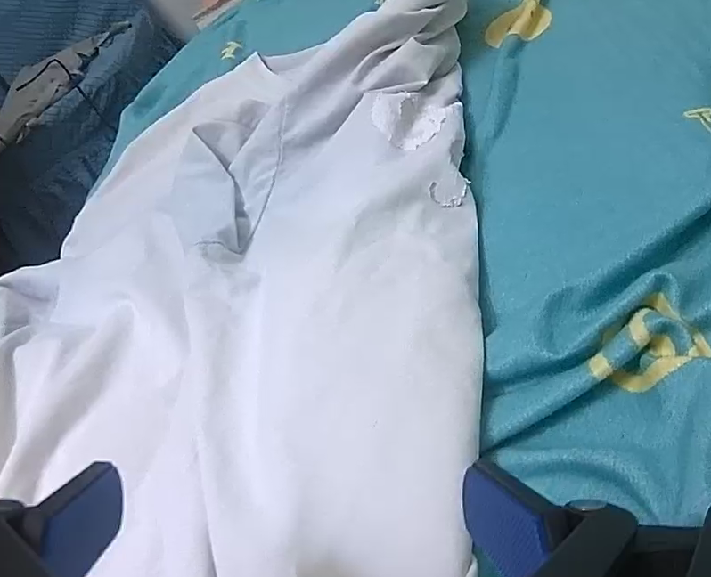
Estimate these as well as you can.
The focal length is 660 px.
**Question:** please estimate depth for the spot at (138, 63)
Answer in cm.
**Answer:** About 104.1 centimetres

**Question:** Say which is more distant from the camera: the spot at (45, 410) or the spot at (152, 239).
**Answer:** The spot at (152, 239)

**Question:** does the camera sit more than 40 centimetres from the spot at (411, 516)
**Answer:** No

**Question:** Quick one: depth of the spot at (383, 180) in cm?
**Answer:** About 33.1 centimetres

**Question:** Tell me the distance from the viewpoint to the spot at (240, 264). Answer in cm.
**Answer:** About 35.3 centimetres

**Question:** Give me the depth of the spot at (494, 218). Answer in cm.
**Answer:** About 31.6 centimetres

**Question:** Give me the direct distance from the spot at (411, 516) to the spot at (240, 264). Answer in cm.
**Answer:** About 19.6 centimetres

